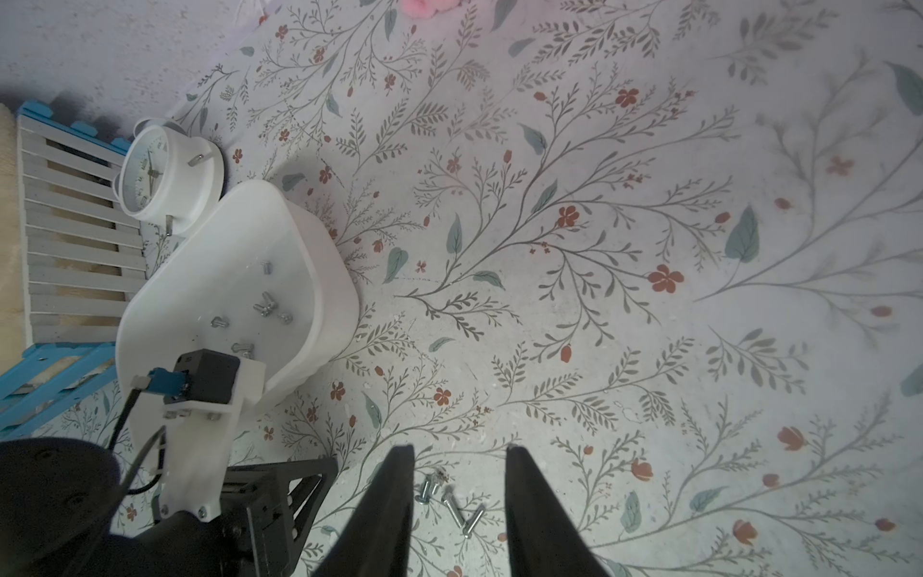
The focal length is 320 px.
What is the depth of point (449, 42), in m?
0.297
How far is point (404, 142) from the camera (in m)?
0.302
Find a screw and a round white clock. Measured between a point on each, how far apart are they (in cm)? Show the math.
Screw: at (479, 511), depth ≈ 23.8 cm
Round white clock: at (168, 183), depth ≈ 33.9 cm
Difference in the image plane ≈ 41.0 cm
Depth difference = 33.9 - 23.8 = 10.1 cm
Distance = √(difference in the image plane² + depth difference²) = √(41.0² + 10.1²) = 42.2 cm
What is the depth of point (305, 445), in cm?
30.5
